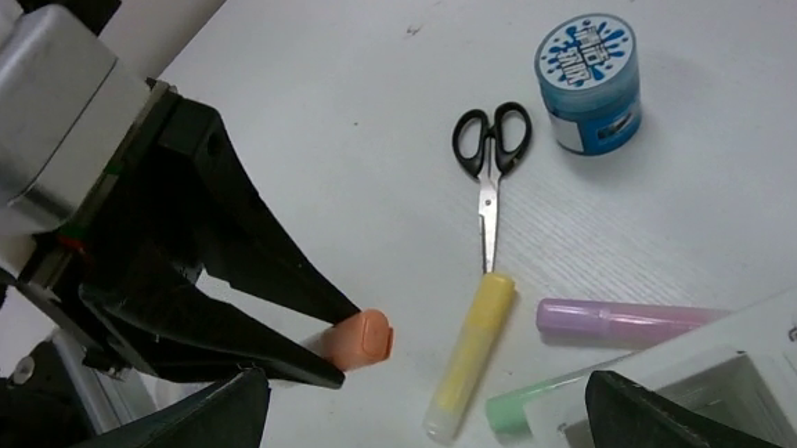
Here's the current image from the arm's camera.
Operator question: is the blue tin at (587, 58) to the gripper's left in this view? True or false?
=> False.
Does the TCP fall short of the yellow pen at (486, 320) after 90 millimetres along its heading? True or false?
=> True.
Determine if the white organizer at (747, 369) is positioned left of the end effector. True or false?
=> False.
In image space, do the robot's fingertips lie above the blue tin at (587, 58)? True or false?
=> False.
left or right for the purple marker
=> Right.
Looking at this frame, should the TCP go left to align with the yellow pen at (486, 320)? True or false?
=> False.
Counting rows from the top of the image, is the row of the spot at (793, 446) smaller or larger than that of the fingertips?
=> Larger.
